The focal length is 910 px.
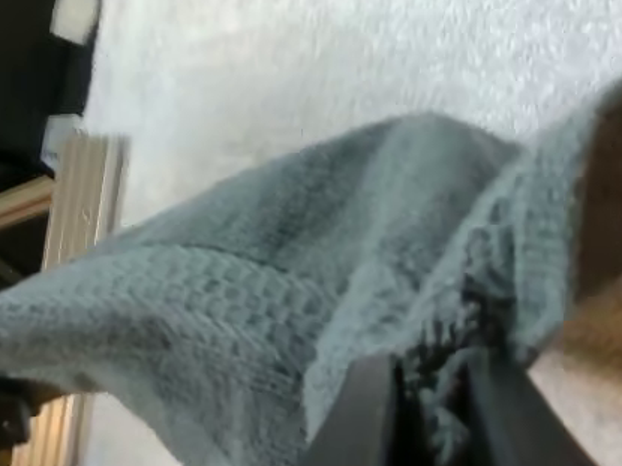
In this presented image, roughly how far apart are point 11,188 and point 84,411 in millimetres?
372

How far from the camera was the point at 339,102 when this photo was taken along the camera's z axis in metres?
0.524

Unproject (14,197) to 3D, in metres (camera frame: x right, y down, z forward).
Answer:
(-0.304, -0.037, 0.972)

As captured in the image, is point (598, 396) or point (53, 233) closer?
point (598, 396)

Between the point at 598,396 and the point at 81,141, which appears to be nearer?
the point at 598,396

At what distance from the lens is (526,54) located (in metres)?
0.428

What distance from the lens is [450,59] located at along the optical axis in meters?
0.464

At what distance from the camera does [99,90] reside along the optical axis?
0.740m

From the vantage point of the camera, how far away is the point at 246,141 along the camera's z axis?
587mm

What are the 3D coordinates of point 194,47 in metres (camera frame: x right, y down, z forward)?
(-0.082, -0.131, 0.648)

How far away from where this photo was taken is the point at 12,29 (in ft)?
3.936

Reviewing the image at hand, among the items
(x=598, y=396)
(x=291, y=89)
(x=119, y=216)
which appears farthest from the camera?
(x=119, y=216)

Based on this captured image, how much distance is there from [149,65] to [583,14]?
37.5cm

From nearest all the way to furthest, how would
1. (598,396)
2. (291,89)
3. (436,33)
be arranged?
1. (598,396)
2. (436,33)
3. (291,89)

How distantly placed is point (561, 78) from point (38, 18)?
0.956 metres

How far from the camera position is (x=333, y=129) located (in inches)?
20.70

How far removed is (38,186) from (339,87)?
50.8 centimetres

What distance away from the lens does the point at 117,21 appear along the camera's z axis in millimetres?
733

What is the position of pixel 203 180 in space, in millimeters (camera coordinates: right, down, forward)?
(-72, -35, 616)

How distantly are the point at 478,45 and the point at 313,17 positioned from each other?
0.136 metres

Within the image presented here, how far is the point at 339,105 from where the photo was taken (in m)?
0.524

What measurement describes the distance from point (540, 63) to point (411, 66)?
0.084 meters

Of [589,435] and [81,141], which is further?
[81,141]
